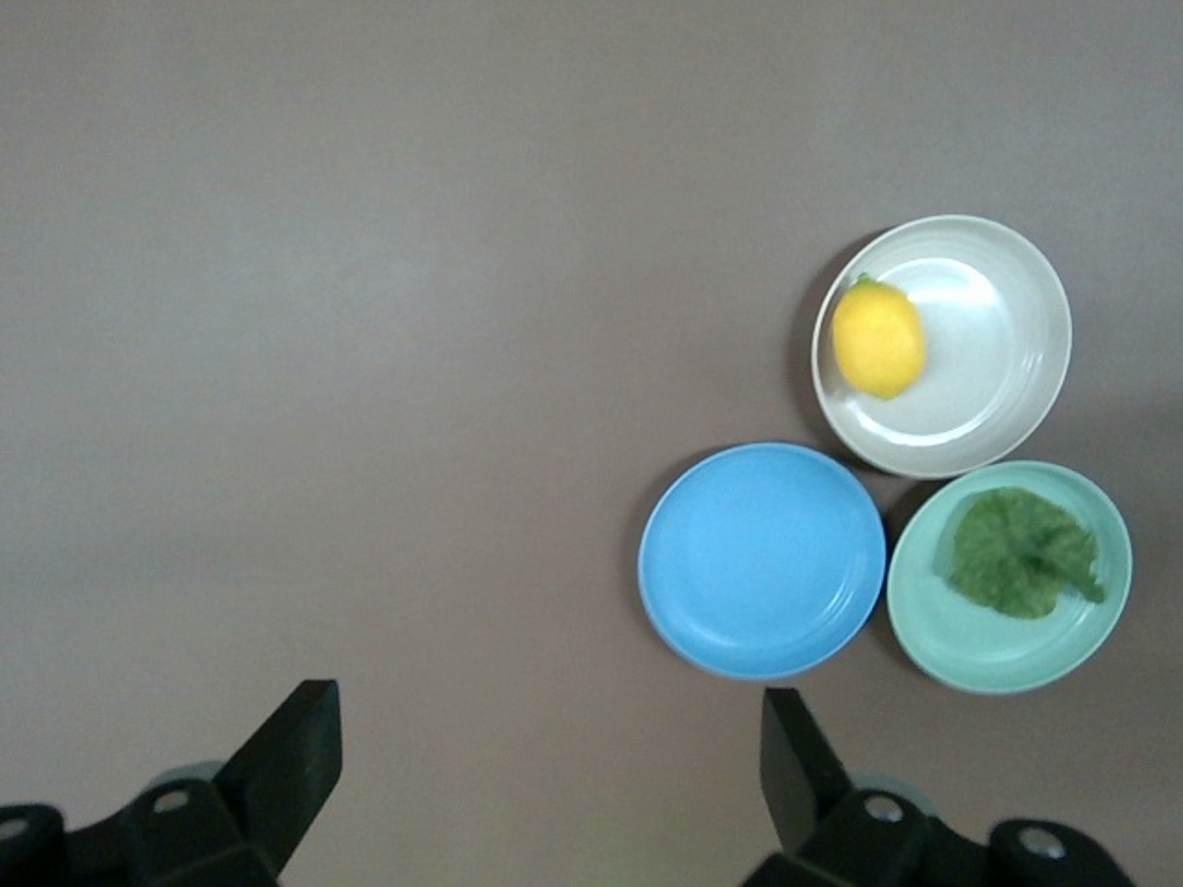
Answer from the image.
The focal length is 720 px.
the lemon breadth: 6.2 centimeters
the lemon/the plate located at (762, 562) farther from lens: the plate
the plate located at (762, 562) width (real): 19.9 centimeters
